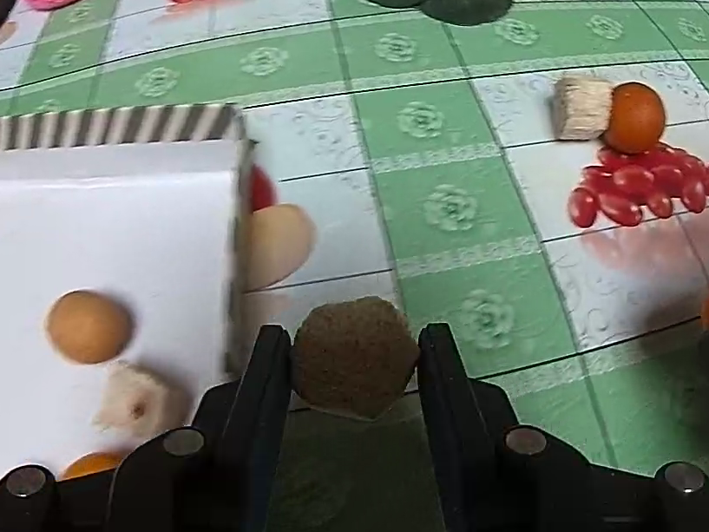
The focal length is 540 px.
Is the brown rough fruit at x=351, y=356 wider than a width of 65 millimetres?
A. No
B. Yes
A.
which direction does the brown rough fruit at x=351, y=356 need to be dragged to reach the striped white box at x=15, y=233, right or left?
A. left
B. right
A.
Relative to where the striped white box at x=15, y=233 is, is the brown rough fruit at x=351, y=356 closer to the lens or farther from it?
A. closer
B. farther
A.
Compared to the brown rough fruit at x=351, y=356, is the striped white box at x=15, y=233 down or up on screen?
A. down
B. up
B.
